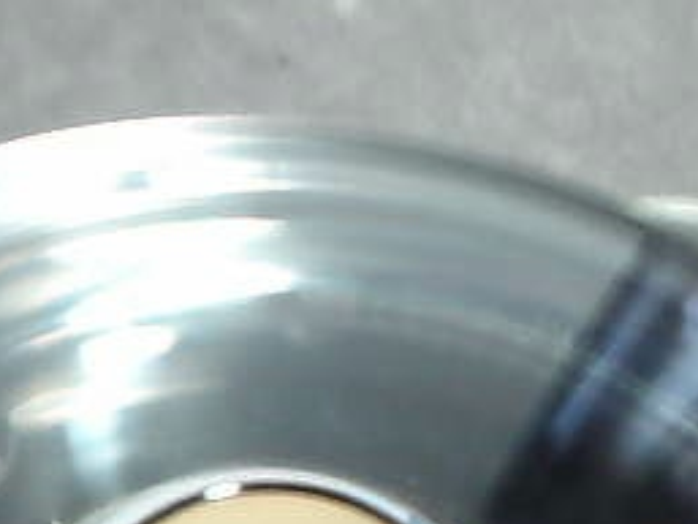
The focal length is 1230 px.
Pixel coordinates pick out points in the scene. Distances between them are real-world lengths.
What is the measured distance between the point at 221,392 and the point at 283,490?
9.8 cm

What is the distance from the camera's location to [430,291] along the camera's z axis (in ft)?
0.682

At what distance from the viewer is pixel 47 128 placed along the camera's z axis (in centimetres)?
40.7

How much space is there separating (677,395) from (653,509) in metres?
0.018

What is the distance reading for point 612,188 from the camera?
41.3 cm

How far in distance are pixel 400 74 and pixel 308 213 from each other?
9.32 inches

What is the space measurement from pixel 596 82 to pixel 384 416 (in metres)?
0.265

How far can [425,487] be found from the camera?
0.200 meters

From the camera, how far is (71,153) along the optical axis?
20.2 cm

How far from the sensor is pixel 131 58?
430mm

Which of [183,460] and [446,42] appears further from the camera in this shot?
[446,42]

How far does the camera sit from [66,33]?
0.434 meters

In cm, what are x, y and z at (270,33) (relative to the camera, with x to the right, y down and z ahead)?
(-2.8, -8.1, 44.3)

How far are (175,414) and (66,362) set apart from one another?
0.065 feet

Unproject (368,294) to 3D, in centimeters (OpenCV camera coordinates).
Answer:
(0.3, 0.6, 20.9)

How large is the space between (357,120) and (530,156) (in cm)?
5.9

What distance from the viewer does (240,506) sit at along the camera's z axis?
105 mm

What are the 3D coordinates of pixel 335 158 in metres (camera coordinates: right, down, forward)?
(-0.002, -0.017, 0.211)

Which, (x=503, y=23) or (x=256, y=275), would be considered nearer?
(x=256, y=275)

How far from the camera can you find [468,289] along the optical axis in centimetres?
20.7
